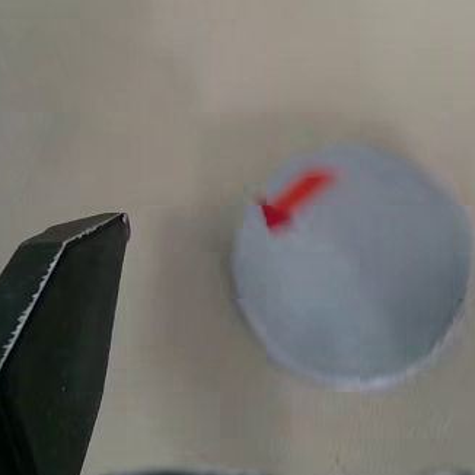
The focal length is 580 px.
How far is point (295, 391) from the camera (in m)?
0.108
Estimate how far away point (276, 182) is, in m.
0.123
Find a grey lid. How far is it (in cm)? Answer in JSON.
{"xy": [354, 286], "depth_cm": 11.4}
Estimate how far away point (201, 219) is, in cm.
11.9
